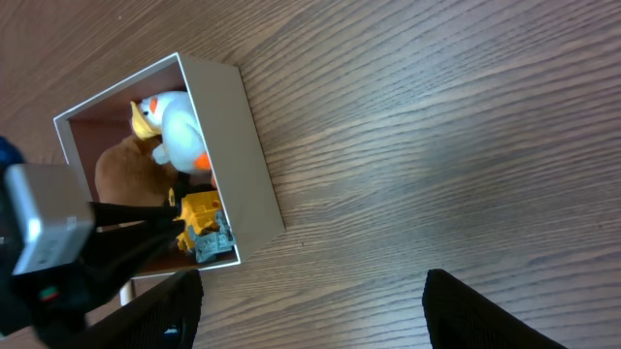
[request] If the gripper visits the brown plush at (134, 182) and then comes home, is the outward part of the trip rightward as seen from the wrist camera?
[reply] no
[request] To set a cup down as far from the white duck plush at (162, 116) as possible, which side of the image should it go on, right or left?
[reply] right
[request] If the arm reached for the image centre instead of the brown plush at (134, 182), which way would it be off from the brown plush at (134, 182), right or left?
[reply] right
